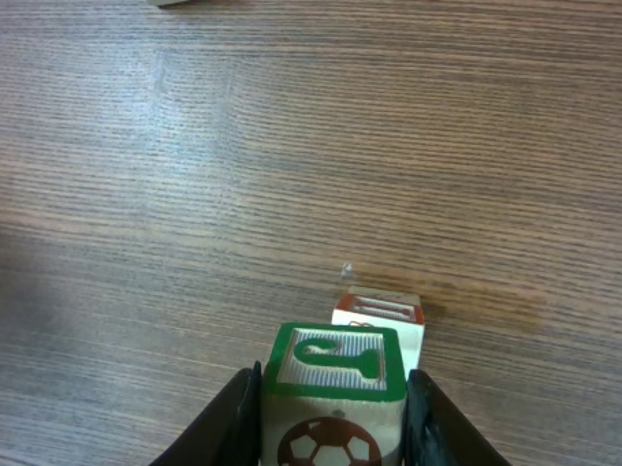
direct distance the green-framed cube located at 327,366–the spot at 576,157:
152 mm
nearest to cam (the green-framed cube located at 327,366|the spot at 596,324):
The green-framed cube located at 327,366
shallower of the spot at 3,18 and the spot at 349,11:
The spot at 349,11
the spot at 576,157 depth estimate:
181 mm
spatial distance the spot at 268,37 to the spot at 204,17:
34 mm
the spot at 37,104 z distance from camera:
231 mm
